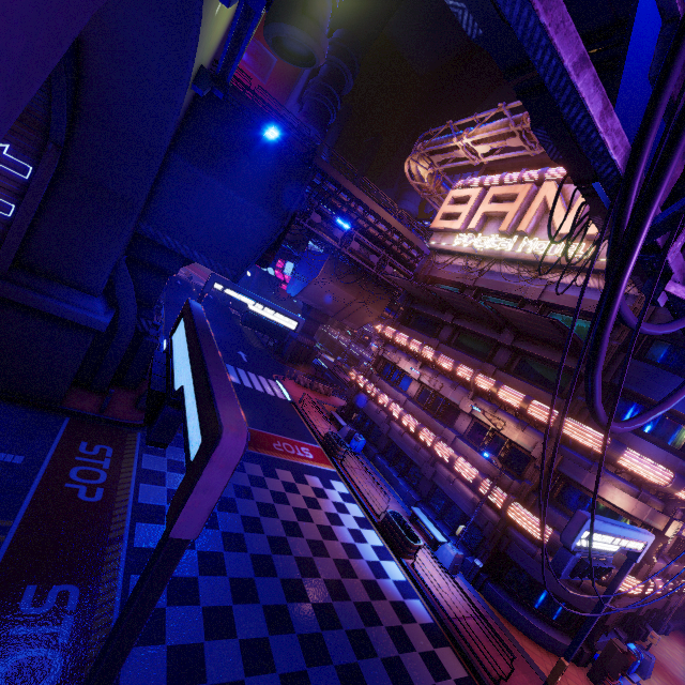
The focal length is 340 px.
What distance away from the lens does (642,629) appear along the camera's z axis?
2059 centimetres

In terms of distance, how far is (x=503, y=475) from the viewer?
58.1 feet

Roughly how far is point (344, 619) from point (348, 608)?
53cm

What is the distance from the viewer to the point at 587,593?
15078mm

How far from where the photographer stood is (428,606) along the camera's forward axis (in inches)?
551

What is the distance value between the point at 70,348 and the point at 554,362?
2215 centimetres

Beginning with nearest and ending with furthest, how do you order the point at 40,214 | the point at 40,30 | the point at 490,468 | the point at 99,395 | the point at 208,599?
the point at 40,30
the point at 208,599
the point at 40,214
the point at 99,395
the point at 490,468

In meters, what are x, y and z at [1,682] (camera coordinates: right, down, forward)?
(-6.13, 6.11, 6.16)

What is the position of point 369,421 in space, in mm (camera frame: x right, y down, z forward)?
(2242, 6464, 28141)

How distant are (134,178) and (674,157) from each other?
577 inches

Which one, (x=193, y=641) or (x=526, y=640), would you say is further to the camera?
(x=526, y=640)

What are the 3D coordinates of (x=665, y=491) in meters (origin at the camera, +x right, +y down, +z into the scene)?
(13.47, 6.23, 14.30)

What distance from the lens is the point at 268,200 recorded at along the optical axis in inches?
574

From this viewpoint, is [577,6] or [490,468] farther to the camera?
[490,468]

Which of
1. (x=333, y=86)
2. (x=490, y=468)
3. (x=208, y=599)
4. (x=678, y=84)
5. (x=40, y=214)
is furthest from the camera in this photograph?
(x=333, y=86)

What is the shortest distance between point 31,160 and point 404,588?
20.9 metres

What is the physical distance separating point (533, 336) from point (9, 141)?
23442 mm

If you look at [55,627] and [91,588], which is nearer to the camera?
[55,627]

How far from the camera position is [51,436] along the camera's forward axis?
12.1m

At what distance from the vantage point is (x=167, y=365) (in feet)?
19.4

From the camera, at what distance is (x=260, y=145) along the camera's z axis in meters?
12.5

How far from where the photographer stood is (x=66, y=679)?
663cm

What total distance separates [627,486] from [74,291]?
23900mm
